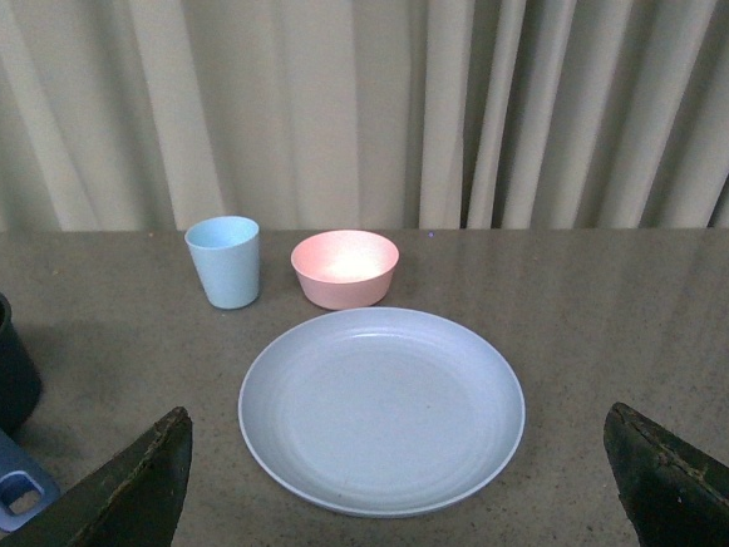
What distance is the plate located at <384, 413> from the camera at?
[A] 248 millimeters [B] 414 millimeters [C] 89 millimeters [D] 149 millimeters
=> B
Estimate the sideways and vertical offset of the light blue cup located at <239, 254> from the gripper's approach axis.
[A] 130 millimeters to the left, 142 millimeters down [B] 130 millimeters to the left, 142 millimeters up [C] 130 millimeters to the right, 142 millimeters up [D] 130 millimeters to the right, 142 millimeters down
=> A
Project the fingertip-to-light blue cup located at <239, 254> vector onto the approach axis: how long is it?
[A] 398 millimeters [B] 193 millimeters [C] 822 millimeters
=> A
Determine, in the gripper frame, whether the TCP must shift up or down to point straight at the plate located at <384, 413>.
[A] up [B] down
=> B
